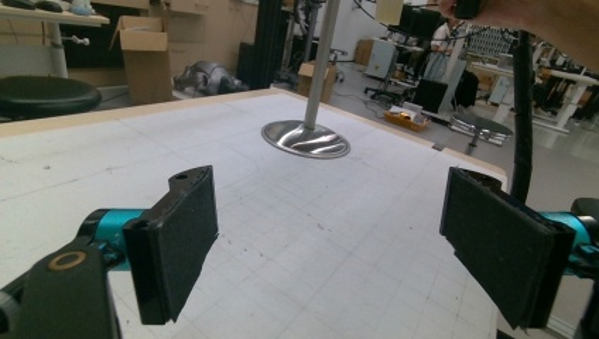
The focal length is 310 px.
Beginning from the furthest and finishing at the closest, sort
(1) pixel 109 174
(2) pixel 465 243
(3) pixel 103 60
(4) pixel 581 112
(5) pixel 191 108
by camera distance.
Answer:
(4) pixel 581 112 > (3) pixel 103 60 > (5) pixel 191 108 > (1) pixel 109 174 > (2) pixel 465 243

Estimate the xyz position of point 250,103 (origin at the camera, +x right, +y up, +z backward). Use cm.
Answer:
(-9.6, 13.0, -62.1)

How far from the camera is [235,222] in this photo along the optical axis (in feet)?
0.929

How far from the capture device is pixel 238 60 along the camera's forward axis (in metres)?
3.024

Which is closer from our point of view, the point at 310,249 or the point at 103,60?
the point at 310,249

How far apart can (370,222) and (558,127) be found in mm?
5067

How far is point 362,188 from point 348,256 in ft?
0.440

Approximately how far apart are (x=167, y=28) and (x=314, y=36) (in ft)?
5.720

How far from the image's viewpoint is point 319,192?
35.8cm

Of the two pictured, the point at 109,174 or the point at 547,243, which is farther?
the point at 109,174

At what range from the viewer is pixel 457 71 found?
10.344ft

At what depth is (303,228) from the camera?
29.5 cm

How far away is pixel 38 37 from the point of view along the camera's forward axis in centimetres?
160.6

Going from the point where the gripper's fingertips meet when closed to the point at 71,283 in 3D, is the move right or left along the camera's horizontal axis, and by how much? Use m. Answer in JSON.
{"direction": "left", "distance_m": 0.050}

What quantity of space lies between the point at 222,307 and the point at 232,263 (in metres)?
0.040

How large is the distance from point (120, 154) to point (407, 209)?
1.123 feet

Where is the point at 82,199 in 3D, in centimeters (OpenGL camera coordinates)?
(-19.3, -2.9, -27.2)

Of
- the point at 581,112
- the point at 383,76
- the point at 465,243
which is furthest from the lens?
the point at 581,112

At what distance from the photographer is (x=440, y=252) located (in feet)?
0.986

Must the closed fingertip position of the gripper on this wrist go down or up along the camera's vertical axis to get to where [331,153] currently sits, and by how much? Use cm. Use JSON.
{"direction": "up", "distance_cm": 2.9}

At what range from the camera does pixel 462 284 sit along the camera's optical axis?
0.867 feet

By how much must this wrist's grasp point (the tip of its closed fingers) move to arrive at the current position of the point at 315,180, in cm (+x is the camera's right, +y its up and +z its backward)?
(1.1, -0.9, -27.2)

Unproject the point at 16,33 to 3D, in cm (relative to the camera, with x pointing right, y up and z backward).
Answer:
(-144.1, 68.8, -155.6)

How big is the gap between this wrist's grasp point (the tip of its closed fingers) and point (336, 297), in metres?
0.147

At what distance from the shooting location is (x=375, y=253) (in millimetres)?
281

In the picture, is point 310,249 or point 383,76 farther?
point 383,76

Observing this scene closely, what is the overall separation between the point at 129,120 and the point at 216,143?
136mm
